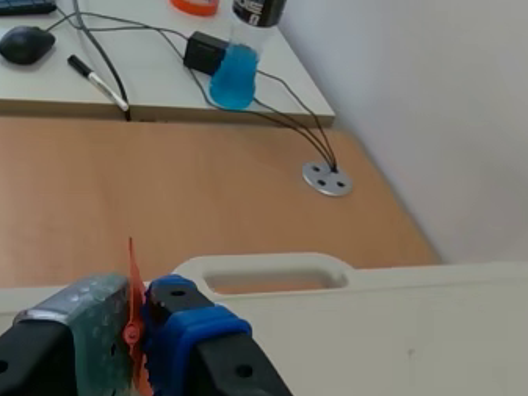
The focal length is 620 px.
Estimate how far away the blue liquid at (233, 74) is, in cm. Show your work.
True size: about 9.0 cm
Edge pixels: (230, 109), (237, 45)
Size in the image = sqrt((237 - 230)^2 + (109 - 45)^2) = 64 px
Depth = focal length * true size / size in the image = 620 * 9.0 / 64 = 87.2 cm
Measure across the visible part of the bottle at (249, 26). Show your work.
True size: about 5.5 cm
Edge pixels: (232, 21), (269, 33)
Size in the image = sqrt((269 - 232)^2 + (33 - 21)^2) = 39 px
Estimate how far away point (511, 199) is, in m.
0.71
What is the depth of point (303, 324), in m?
0.38
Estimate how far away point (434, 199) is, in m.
0.83
